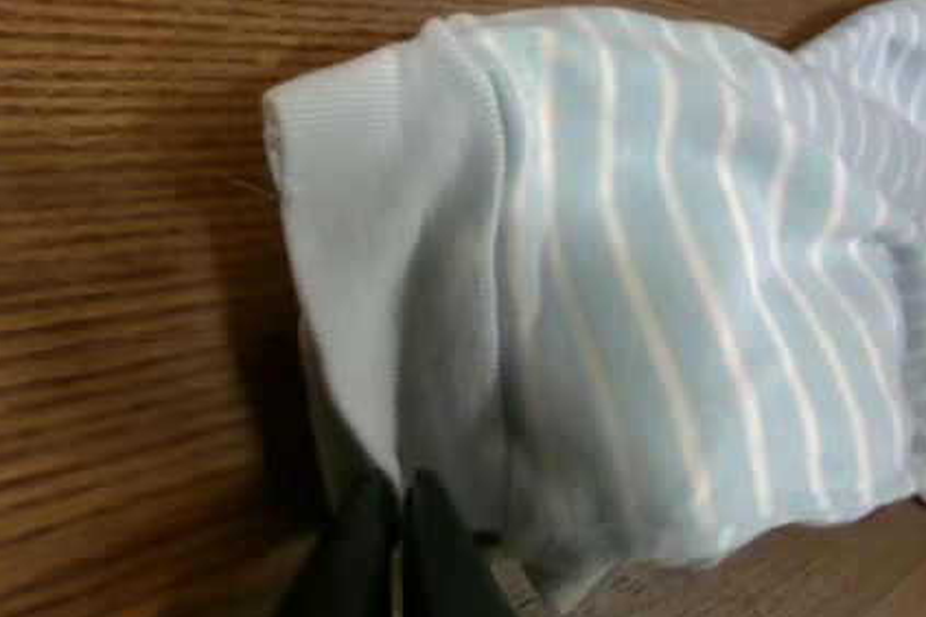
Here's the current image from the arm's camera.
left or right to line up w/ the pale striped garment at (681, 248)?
right
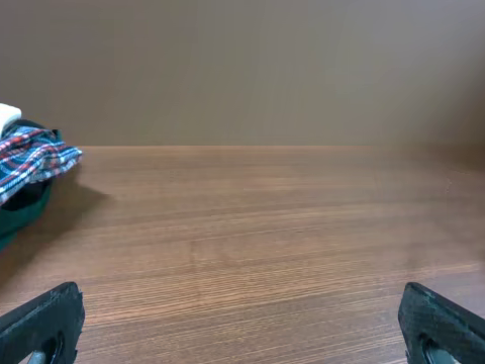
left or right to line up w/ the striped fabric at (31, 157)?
left
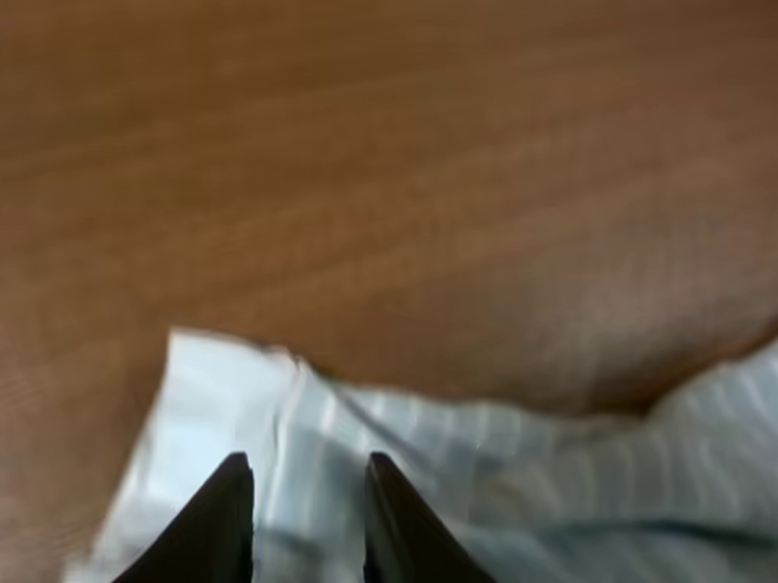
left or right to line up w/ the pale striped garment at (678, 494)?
right
